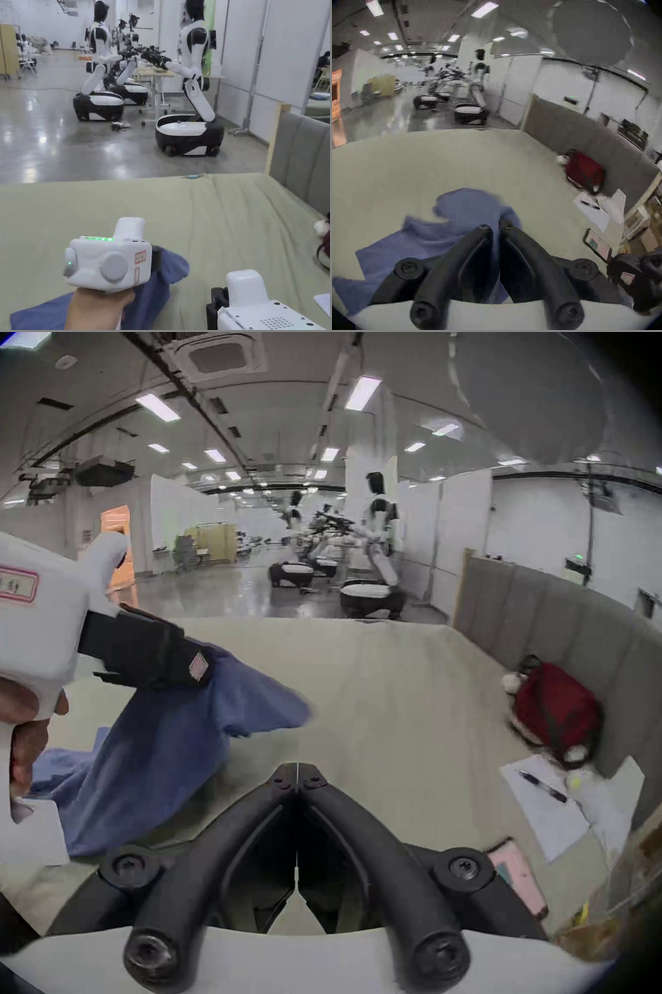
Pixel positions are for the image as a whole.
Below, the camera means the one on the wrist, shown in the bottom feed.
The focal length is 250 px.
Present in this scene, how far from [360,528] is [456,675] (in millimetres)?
1889

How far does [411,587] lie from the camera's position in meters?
3.681

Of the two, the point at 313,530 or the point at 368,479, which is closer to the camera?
the point at 368,479

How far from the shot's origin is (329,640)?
832 millimetres

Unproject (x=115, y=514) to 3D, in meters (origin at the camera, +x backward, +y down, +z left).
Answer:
(-4.195, -4.374, 5.988)

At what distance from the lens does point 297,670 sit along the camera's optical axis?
63.3 centimetres

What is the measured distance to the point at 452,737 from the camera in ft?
1.461

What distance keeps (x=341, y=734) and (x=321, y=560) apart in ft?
15.326

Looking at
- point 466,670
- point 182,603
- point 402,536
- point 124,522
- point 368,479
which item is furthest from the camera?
point 124,522

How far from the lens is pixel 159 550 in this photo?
517.6 centimetres

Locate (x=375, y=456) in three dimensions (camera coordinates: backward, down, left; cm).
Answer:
(-433.6, -479.5, -119.7)

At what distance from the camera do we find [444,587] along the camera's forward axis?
2809 millimetres

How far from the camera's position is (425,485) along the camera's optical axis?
2831mm

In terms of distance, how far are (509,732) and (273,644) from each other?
2.333ft

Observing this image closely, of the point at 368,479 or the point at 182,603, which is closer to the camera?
the point at 368,479

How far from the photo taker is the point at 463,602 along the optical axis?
99.4 cm

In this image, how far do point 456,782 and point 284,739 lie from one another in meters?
0.310

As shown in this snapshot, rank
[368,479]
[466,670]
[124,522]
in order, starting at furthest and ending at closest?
[124,522] > [368,479] > [466,670]

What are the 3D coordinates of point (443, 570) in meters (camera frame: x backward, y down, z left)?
(-2.797, -1.161, -1.463)

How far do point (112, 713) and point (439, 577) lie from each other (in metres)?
3.385

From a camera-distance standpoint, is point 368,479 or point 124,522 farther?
point 124,522

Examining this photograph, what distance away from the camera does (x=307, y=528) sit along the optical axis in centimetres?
330.8

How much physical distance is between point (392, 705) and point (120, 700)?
641mm
